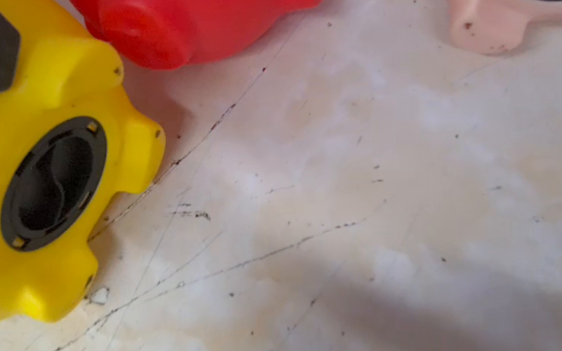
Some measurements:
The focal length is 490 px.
1. Distance between the spot at pixel <387, 154> and the spot at pixel <297, 90> please
A. 0.04m
B. 0.09m
C. 0.01m
D. 0.02m
A. 0.04m
2. how far is it the spot at pixel <544, 36> to the spot at pixel <485, 9>
Report lengths in meters. A rough figure will do.
0.05m.
3. Next: the spot at pixel <297, 90> or the spot at pixel <379, 326>, which is closer to the camera?
A. the spot at pixel <297, 90>
B. the spot at pixel <379, 326>
B. the spot at pixel <379, 326>
4. What depth does the camera see the spot at pixel <544, 36> at?
A. 0.37m
B. 0.20m
C. 0.11m
B. 0.20m
5. Depth estimate for the spot at pixel <226, 315>, please.
A. 0.17m
B. 0.11m
A. 0.17m
